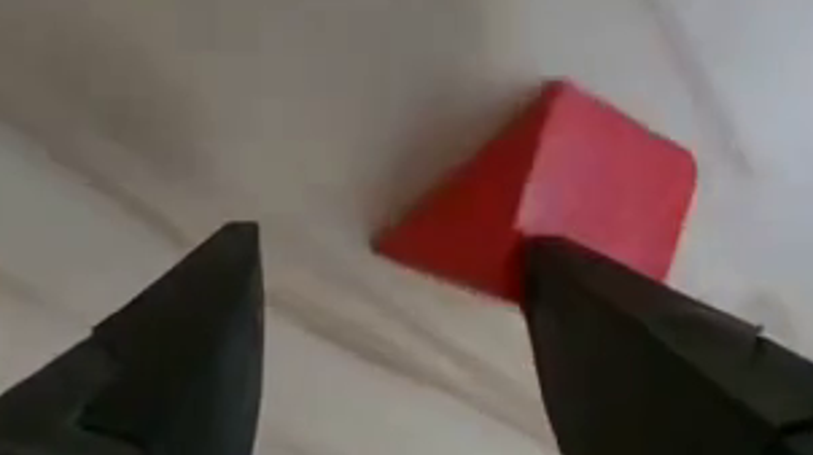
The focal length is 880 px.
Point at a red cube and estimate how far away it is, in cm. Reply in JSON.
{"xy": [558, 197], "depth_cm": 11.0}
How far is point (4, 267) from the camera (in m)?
0.123
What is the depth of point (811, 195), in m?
0.130
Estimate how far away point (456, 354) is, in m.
0.149
